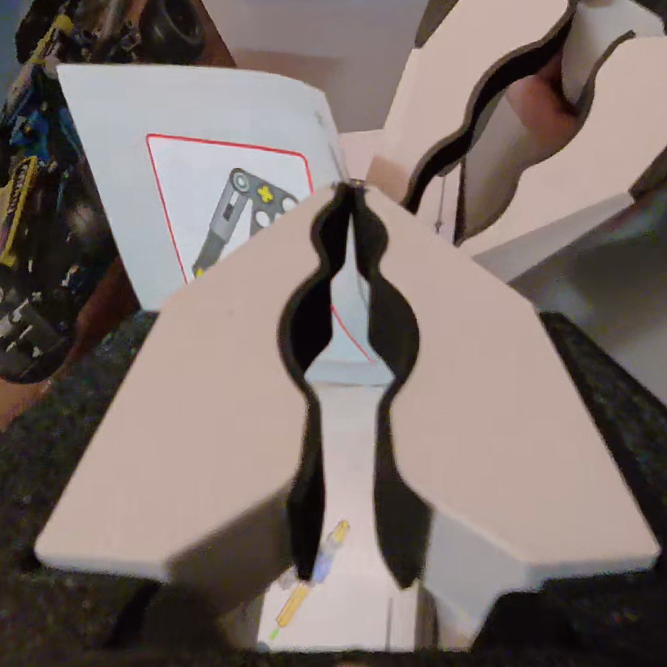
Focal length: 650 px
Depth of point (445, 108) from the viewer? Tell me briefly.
It's about 15.9 cm away.
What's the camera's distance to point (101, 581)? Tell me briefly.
6.7 cm, roughly.
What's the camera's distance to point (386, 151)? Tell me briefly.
That's 16.1 cm.
